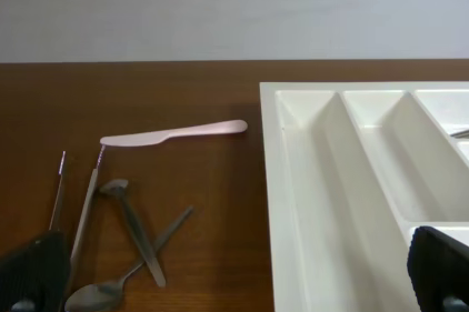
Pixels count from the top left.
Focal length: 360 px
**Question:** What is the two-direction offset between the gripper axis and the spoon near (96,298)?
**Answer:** 10.5 cm left / 15.7 cm down

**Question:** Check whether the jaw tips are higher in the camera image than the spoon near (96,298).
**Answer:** yes

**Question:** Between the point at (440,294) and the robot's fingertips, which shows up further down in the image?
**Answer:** the point at (440,294)

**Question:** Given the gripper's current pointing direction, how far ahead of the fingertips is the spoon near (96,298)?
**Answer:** 10.5 cm

